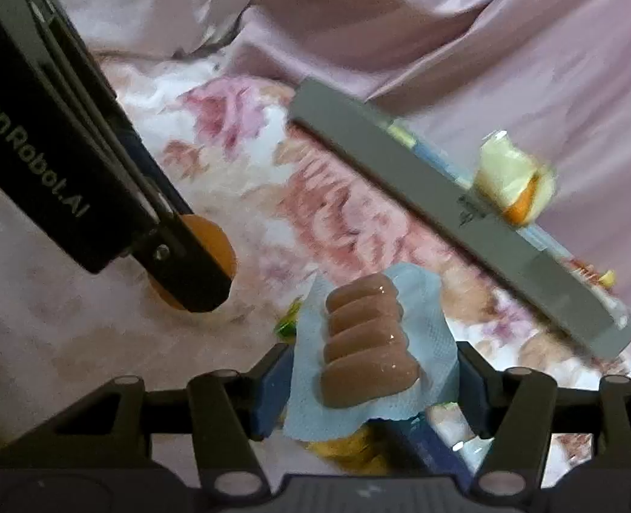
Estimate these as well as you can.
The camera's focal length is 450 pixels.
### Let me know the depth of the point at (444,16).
roughly 46.1 centimetres

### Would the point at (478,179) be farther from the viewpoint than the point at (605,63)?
no

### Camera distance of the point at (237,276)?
roughly 27.2 centimetres

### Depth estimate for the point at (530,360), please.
roughly 31.2 centimetres

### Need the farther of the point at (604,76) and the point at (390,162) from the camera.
the point at (604,76)

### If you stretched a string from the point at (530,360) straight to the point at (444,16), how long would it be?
roughly 39.7 centimetres

